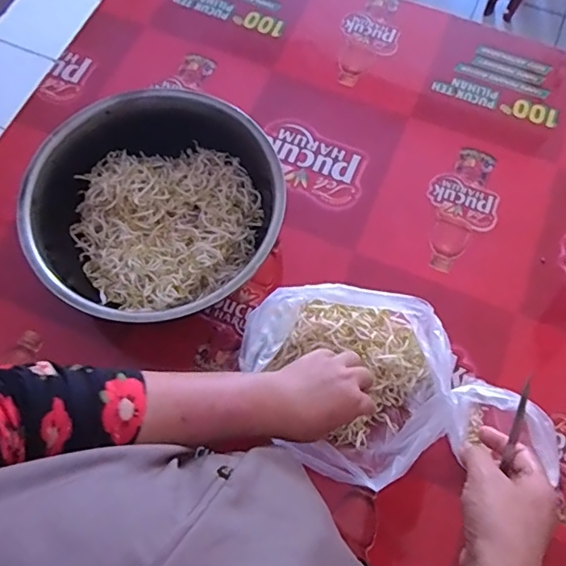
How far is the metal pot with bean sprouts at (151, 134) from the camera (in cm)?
65.1
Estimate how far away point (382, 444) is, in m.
0.514
